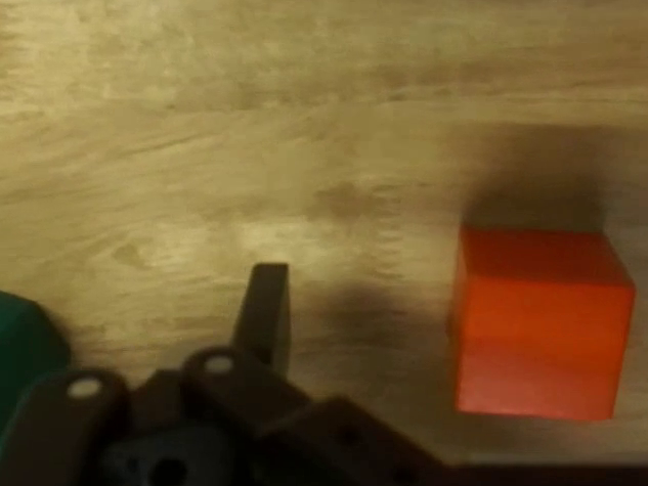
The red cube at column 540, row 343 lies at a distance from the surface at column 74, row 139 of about 11 centimeters.
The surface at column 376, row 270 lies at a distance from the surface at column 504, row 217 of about 3 centimeters.
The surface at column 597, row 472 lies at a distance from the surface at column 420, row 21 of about 10 centimeters.
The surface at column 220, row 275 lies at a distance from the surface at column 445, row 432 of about 7 centimeters.
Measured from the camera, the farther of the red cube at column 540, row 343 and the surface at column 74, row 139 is the surface at column 74, row 139.
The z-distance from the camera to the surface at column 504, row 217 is 17 centimeters.
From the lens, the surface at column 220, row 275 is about 18 centimeters away.
